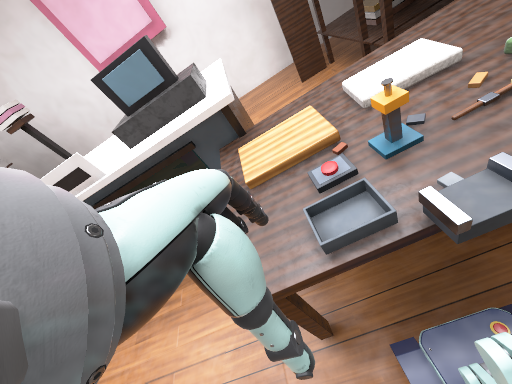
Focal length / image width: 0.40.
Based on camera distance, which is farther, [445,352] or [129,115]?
[129,115]

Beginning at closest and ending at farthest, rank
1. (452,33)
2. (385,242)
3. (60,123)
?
(385,242)
(452,33)
(60,123)

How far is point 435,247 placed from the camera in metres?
1.15

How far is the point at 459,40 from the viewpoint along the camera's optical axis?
88.2 centimetres

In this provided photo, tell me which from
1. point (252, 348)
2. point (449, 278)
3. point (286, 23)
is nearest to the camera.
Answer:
point (449, 278)

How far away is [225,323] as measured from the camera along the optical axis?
4.784 feet

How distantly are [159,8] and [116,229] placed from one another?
4425 mm

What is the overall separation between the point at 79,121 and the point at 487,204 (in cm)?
534.4

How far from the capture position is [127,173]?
4.468ft

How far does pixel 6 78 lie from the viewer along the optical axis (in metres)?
3.46

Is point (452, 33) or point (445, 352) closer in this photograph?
point (445, 352)

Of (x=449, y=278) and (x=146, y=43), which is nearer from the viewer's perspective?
(x=449, y=278)

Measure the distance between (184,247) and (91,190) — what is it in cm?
156.3

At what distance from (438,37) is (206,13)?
11.623 ft

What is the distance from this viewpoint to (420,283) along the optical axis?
108.2 centimetres

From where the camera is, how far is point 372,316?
3.590 feet

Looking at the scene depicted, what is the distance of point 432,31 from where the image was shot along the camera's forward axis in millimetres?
1017

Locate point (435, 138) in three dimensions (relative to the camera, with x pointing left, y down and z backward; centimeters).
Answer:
(-54.0, -16.1, -65.5)

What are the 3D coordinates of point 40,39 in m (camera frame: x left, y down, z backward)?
(3.205, -2.268, -3.235)

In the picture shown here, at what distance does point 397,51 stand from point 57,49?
4.64m

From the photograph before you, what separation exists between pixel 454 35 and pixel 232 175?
1.13 metres

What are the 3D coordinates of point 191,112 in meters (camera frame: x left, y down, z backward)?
(0.364, -0.449, -1.228)

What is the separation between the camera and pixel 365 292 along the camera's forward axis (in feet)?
3.85
